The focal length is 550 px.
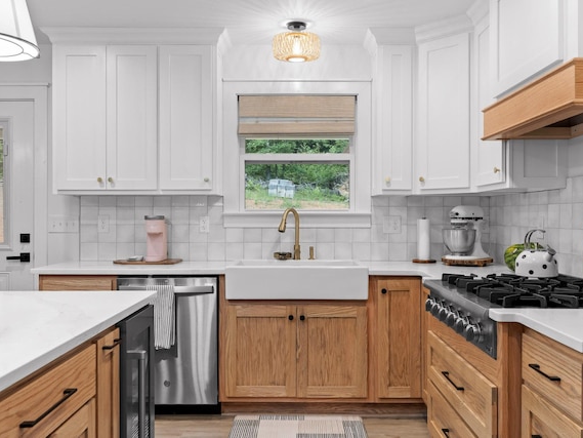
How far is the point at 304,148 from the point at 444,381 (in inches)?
80.2

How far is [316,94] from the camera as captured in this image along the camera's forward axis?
3.87 m

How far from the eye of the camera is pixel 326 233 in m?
3.91

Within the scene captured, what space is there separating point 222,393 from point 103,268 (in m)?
1.04

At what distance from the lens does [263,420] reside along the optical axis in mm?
3270

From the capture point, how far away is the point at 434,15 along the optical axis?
3.29 metres

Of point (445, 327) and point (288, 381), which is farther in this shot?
point (288, 381)

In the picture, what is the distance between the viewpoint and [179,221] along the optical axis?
3.89 meters

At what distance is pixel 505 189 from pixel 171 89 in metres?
2.12

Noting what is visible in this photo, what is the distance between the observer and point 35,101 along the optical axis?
12.8 ft

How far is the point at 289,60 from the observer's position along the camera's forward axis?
3242 mm

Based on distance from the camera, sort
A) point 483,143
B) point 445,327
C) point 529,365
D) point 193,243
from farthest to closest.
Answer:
point 193,243 → point 483,143 → point 445,327 → point 529,365

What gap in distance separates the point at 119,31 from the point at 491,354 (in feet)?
9.59

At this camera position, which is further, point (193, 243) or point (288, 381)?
point (193, 243)

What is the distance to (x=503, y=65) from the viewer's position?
241 centimetres

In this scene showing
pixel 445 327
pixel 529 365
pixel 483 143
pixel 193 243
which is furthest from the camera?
pixel 193 243

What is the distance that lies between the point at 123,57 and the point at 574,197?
278cm

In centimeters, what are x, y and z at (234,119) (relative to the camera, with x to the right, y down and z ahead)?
(-40, -70, 389)

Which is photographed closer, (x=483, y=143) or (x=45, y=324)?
(x=45, y=324)

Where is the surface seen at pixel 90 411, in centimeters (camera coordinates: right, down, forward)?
(-56, 54, 154)

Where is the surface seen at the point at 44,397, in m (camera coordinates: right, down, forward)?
(-0.56, 0.40, 1.25)

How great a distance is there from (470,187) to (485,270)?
0.50m

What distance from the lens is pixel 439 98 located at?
341cm
